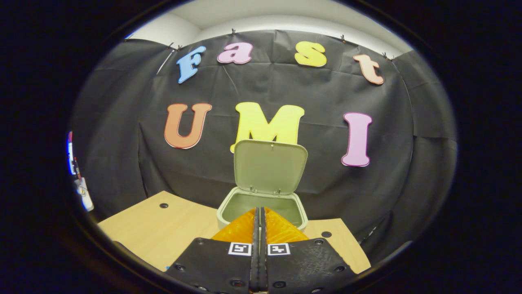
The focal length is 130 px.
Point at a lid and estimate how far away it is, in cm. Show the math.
Location: (269, 161)
Edges: (234, 162), (302, 171)
Span in the image = sqrt((302 - 234)^2 + (171 - 162)^2) = 69 px
True span ≈ 20.4 cm
Distance = focal length * true span / span in the image = 130 * 20.4 / 69 = 38.4 cm
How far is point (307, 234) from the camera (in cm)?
47.5
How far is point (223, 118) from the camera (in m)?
0.625
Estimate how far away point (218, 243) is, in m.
0.061
